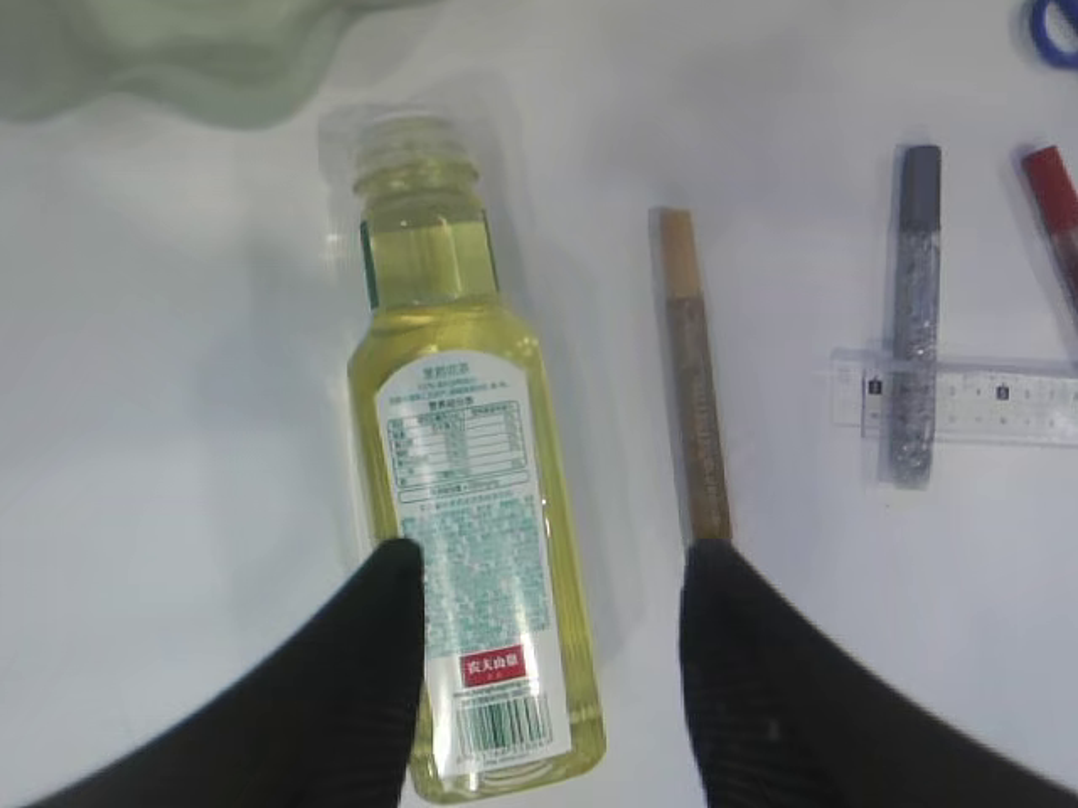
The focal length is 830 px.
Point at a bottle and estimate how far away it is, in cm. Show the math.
Location: (460, 489)
Edge pixels: (358, 469), (556, 436)
Apparent span = √((556 - 358)² + (469 - 436)²) = 201 px
Actual span ≈ 5.7 cm
Depth = focal length × actual span / apparent span = 830 × 5.7 / 201 = 23.5 cm
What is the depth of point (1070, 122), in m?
0.33
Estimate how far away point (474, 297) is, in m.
0.24
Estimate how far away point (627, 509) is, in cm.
29.9
